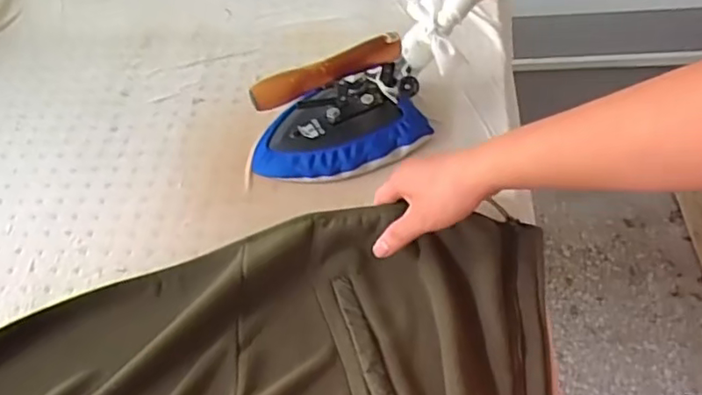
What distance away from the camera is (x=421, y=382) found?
535 mm

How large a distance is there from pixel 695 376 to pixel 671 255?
1.053 ft

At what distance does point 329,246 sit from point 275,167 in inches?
5.26

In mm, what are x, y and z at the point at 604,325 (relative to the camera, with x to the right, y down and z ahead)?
(623, 314, 1499)

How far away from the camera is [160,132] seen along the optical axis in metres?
0.76

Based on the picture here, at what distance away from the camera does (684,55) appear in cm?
149.1

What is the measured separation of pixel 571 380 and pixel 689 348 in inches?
11.71

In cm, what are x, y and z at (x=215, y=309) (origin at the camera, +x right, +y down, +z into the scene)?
(-12.7, 10.5, 56.9)

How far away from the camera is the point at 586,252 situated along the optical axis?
162.3cm

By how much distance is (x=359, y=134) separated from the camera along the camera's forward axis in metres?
0.70

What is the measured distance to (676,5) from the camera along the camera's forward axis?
4.596ft

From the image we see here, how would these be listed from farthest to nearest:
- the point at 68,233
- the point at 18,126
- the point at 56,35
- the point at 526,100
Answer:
the point at 526,100 → the point at 56,35 → the point at 18,126 → the point at 68,233

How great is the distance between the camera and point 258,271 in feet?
1.91

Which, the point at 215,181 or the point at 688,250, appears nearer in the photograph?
the point at 215,181

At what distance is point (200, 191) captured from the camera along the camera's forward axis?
0.69 meters

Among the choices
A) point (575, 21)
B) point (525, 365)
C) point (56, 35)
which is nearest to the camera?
point (525, 365)

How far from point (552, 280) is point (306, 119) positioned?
1.11 metres

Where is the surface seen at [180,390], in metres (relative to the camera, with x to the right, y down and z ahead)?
(-0.152, 0.172, 0.544)

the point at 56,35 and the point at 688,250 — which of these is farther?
the point at 688,250

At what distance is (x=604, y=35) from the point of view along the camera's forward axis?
1446 millimetres

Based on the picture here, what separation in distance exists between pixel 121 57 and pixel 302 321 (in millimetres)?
489

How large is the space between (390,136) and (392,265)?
0.560 feet

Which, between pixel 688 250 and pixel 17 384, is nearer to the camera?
pixel 17 384
